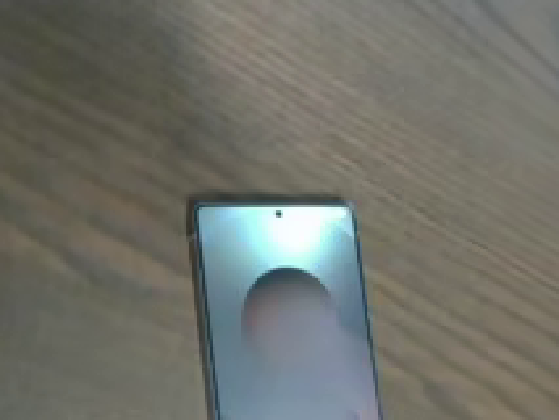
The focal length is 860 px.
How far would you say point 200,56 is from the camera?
0.379 metres

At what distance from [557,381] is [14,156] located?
0.939ft

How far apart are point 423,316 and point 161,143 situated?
14.6cm

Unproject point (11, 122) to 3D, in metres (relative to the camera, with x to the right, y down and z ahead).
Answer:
(-0.100, -0.032, 0.332)

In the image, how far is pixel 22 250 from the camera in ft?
1.051

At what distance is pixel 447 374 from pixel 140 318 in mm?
153

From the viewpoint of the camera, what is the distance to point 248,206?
360 mm

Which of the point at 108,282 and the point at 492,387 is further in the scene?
the point at 492,387

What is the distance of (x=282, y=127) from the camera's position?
38.9 cm

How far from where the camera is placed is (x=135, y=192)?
1.140 feet

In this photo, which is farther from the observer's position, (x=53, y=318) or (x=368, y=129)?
(x=368, y=129)

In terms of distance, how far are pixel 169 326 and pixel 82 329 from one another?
34 mm

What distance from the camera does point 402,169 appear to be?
1.369 ft

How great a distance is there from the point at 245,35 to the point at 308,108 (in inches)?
1.69

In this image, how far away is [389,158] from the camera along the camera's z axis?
1.362 feet

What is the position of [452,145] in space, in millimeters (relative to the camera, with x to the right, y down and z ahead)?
(89, -32, 437)

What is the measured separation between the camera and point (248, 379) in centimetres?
34.0

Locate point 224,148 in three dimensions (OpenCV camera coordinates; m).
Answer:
(-0.023, -0.026, 0.373)

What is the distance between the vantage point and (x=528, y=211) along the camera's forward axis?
451 millimetres

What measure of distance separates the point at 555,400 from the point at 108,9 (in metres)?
0.285
